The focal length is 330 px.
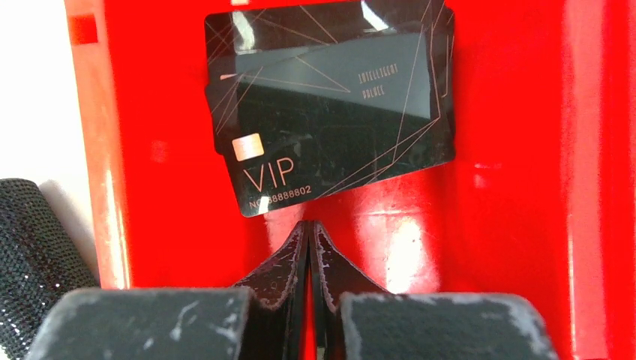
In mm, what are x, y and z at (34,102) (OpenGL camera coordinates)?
(-140, 39, -158)

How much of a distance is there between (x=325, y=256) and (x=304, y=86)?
0.204ft

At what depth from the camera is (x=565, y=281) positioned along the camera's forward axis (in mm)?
75

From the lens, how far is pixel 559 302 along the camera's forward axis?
0.252 feet

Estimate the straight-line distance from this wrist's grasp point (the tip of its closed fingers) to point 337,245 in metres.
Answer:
0.017

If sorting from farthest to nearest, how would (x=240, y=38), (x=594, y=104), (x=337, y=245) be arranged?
(x=337, y=245) > (x=240, y=38) > (x=594, y=104)

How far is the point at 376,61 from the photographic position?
11.8 cm

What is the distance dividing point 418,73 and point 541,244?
0.229ft

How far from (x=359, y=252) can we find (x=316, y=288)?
79 millimetres

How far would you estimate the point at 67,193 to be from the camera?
0.161m

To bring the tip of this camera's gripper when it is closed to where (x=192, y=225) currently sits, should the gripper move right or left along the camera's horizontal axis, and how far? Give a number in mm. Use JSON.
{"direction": "left", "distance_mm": 36}

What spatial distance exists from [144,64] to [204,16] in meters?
0.042

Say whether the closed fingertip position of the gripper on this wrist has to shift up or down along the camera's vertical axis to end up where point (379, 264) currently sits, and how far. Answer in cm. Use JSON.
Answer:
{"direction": "down", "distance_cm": 1.8}

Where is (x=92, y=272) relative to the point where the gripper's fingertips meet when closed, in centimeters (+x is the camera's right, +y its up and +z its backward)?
(-11.0, -2.5, -1.3)

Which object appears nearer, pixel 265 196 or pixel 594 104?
pixel 594 104

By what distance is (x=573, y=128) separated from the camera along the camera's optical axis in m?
0.071

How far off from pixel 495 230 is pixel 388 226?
0.175 ft

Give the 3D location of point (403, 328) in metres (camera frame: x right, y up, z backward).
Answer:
(0.008, -0.014, -0.031)

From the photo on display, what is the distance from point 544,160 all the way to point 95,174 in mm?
109

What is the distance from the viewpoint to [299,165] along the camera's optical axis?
124 mm

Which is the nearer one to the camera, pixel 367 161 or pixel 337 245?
pixel 367 161

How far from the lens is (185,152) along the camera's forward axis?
0.101 meters

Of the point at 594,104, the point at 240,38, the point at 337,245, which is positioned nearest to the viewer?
the point at 594,104

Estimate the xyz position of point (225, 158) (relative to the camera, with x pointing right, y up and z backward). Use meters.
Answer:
(-0.036, 0.009, -0.124)

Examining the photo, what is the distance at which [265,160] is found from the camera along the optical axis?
0.408 feet

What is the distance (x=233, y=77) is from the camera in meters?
0.120

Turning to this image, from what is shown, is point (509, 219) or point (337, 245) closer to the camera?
point (509, 219)
